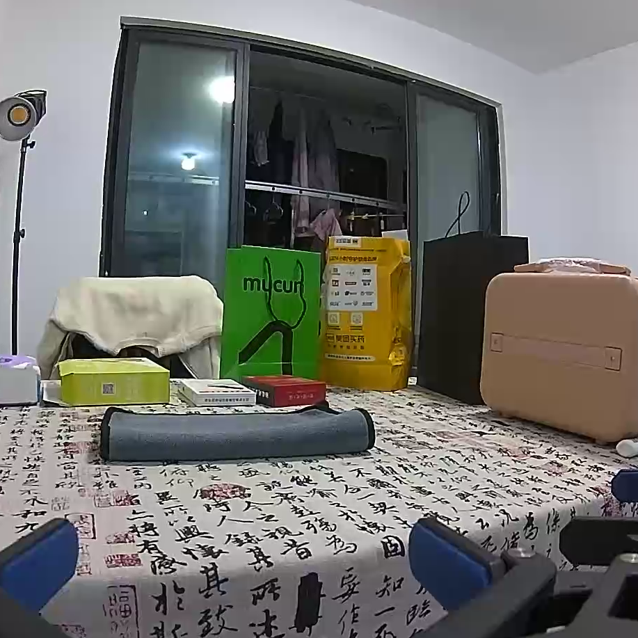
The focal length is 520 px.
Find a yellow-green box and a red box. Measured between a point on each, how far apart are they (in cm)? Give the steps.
Yellow-green box: at (114, 380), depth ≈ 78.0 cm
Red box: at (284, 391), depth ≈ 82.6 cm
Offset in the image plane ≈ 26.4 cm
Depth offset = 82.6 − 78.0 = 4.6 cm
Distance = √(offset in the image plane² + depth offset²) = √(26.4² + 4.6²) = 26.8 cm
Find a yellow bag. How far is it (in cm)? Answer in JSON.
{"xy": [364, 314], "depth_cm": 101.2}
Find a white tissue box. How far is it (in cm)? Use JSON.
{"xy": [8, 380], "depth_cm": 73.3}
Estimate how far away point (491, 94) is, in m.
2.687
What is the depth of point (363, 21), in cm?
236.5
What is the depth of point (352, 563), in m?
0.330
